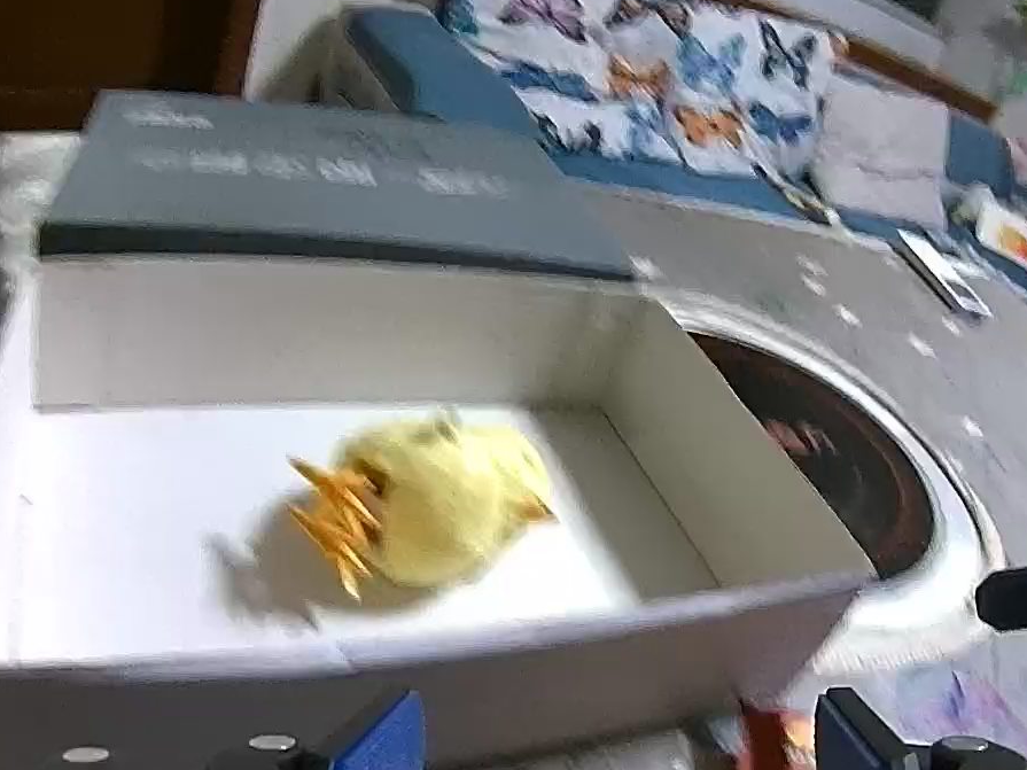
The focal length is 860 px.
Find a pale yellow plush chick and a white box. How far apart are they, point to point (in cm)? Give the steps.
Pale yellow plush chick: pixel (414, 502), depth ≈ 27.0 cm
White box: pixel (140, 600), depth ≈ 24.5 cm
Gap across the image ≈ 9.5 cm
Depth gap = 27.0 − 24.5 = 2.5 cm
Total distance = √(gap across the image² + depth gap²) = √(9.5² + 2.5²) = 9.8 cm
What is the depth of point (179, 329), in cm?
29.5
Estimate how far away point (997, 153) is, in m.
2.87
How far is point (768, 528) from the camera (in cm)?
32.3
